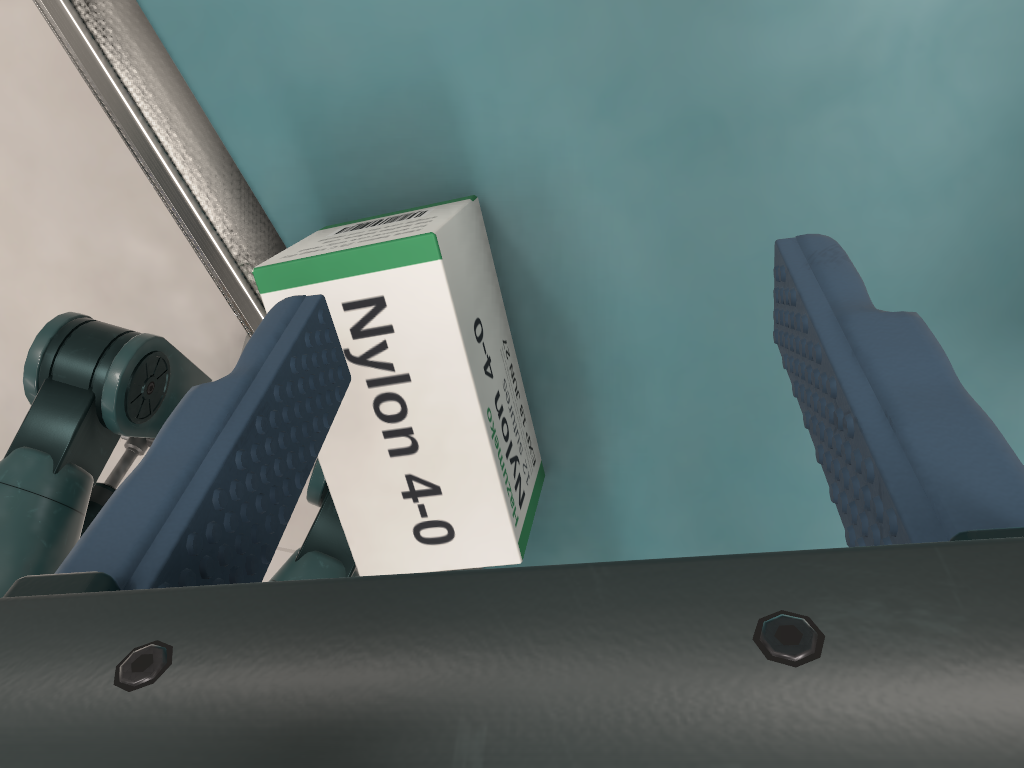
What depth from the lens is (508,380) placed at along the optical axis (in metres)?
0.289

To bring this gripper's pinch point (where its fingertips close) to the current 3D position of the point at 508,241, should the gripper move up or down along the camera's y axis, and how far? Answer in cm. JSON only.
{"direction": "up", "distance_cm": 3.8}

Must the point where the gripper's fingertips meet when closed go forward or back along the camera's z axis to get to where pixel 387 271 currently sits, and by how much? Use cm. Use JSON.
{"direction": "forward", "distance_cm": 8.6}

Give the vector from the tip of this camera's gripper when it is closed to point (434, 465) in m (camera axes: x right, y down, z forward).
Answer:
(-0.032, 0.040, 0.110)

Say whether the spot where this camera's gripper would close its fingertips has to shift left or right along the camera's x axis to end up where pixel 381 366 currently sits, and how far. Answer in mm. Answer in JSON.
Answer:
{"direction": "left", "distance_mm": 47}

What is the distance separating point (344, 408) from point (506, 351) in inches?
2.54

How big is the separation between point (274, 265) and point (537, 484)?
0.128 meters

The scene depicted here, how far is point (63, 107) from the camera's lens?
114.5 cm

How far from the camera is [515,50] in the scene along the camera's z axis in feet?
0.867

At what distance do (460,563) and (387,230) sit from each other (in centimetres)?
11.4

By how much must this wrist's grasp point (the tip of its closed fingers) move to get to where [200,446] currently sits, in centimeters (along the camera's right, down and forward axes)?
(-5.1, 2.2, -3.7)

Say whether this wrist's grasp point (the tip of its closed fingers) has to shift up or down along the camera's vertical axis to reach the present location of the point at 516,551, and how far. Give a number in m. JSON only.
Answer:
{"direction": "down", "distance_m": 0.069}

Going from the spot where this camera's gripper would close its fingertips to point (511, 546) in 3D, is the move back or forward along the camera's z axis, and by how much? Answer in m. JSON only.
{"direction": "forward", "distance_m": 0.117}

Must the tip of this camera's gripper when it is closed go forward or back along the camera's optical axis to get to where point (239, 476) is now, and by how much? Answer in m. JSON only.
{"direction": "back", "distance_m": 0.037}

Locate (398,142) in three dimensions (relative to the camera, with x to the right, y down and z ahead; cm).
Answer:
(-4.0, -8.5, 28.3)

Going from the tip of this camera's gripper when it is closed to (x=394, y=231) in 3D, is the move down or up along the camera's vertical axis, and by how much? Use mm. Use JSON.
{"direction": "up", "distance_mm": 34}

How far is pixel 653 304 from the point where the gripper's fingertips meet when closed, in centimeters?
14.6

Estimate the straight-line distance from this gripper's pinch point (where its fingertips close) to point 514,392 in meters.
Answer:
0.144

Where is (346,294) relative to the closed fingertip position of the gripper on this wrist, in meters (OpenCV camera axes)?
(-0.056, -0.014, 0.091)

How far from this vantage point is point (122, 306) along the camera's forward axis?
1258mm
